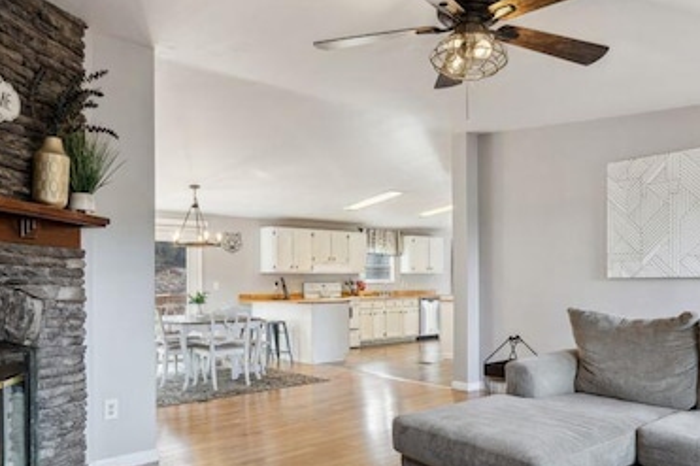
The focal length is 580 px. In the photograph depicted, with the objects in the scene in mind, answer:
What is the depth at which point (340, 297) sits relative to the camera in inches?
361

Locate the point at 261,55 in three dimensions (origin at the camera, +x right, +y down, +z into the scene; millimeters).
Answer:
(-516, -1056, 3628)

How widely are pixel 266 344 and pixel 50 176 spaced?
4.70 meters

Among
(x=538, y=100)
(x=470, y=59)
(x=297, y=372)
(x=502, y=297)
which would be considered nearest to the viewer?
(x=470, y=59)

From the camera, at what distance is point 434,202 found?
9.26m

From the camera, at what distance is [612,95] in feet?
13.5

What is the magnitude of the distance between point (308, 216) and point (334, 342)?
8.63ft

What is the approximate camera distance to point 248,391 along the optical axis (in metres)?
5.67

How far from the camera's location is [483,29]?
233 cm

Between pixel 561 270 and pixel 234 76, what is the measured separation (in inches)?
123

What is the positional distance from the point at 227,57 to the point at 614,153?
3.13m

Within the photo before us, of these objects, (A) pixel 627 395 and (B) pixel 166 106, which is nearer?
(A) pixel 627 395

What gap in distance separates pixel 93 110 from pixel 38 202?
717 mm

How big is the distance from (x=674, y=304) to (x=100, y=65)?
4.28 metres

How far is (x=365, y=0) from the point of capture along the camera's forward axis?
286 centimetres

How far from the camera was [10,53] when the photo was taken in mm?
2907

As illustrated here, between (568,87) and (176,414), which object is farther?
(176,414)

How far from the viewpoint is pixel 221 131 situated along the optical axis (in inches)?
213

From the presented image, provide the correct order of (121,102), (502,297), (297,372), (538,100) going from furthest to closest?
(297,372)
(502,297)
(538,100)
(121,102)

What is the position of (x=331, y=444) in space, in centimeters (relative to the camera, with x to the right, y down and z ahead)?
(-12, 143, 381)

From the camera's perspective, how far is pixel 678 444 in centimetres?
214

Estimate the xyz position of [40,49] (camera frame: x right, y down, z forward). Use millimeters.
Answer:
(-1502, -885, 3069)

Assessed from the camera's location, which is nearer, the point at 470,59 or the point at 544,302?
the point at 470,59
